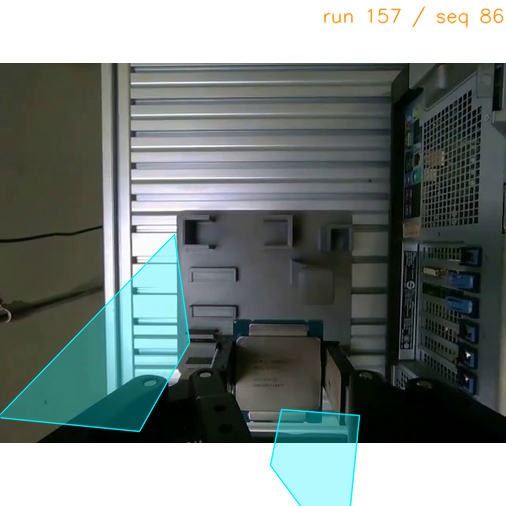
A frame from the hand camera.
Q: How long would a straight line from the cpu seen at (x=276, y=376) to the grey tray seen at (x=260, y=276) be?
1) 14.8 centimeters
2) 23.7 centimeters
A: 2) 23.7 centimeters
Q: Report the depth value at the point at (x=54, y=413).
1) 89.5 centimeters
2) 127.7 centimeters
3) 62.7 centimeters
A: 2) 127.7 centimeters
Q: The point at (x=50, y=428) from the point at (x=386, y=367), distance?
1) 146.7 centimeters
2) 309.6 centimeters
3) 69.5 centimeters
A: 1) 146.7 centimeters
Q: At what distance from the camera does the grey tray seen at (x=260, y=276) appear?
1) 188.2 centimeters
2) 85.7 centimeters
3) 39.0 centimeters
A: 3) 39.0 centimeters
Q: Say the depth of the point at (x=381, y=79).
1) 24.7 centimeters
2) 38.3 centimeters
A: 2) 38.3 centimeters
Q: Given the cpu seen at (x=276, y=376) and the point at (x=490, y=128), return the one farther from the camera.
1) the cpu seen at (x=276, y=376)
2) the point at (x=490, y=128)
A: 2) the point at (x=490, y=128)
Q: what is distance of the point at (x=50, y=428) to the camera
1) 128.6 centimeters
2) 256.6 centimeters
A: 1) 128.6 centimeters
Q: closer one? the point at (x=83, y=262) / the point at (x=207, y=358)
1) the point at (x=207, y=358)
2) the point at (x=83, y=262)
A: 1) the point at (x=207, y=358)
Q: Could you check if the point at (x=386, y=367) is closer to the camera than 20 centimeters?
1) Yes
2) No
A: 2) No
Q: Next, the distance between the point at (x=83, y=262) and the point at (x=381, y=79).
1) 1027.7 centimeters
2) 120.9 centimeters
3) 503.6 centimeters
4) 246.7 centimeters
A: 2) 120.9 centimeters
